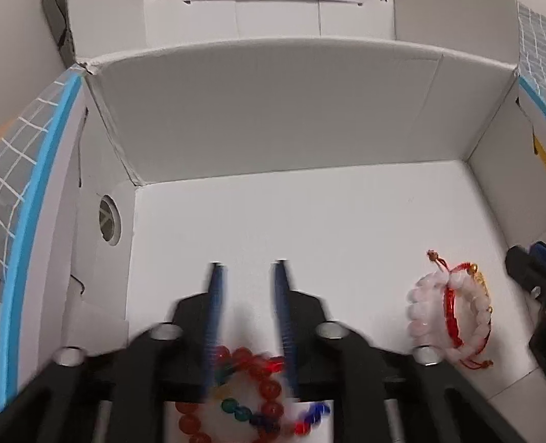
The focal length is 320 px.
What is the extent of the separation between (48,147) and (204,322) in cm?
10.6

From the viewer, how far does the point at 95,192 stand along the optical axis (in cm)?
16.8

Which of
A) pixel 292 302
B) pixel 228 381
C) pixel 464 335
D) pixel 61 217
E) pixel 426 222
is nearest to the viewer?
pixel 292 302

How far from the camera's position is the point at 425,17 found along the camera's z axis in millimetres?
294

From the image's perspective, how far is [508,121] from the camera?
0.212 metres

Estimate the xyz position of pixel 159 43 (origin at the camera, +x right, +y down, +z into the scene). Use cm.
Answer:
(-13.9, -22.2, 32.8)

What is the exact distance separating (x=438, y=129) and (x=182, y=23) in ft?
1.043

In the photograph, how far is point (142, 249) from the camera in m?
0.218

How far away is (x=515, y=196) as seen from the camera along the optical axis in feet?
0.725

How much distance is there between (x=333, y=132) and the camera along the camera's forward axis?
0.754ft

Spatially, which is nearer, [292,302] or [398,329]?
[292,302]

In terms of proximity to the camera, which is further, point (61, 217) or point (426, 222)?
point (426, 222)

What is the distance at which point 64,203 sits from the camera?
12.4 centimetres

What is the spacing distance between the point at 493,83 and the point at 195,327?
0.277 meters

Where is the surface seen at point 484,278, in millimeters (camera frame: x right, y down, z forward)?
(180, 51, 220)

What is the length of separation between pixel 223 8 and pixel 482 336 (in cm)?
44.0

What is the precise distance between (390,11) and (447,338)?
41.6 cm

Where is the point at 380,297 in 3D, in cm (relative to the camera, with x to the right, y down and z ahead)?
(7.7, 5.5, 21.1)

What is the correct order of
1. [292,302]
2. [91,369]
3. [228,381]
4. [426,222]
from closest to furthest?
[91,369]
[292,302]
[228,381]
[426,222]

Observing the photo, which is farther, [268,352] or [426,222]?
[426,222]

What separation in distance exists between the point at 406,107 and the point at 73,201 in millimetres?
233

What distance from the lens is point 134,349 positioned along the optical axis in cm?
6.8

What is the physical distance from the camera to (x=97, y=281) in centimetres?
15.8
